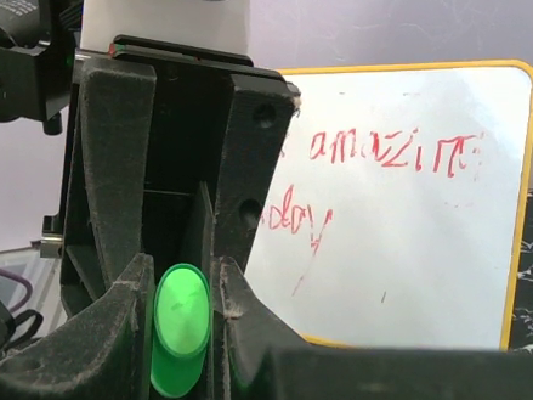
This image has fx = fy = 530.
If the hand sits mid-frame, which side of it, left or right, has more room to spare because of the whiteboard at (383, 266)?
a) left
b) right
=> a)
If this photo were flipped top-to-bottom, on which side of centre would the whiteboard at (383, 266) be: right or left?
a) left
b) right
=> b)
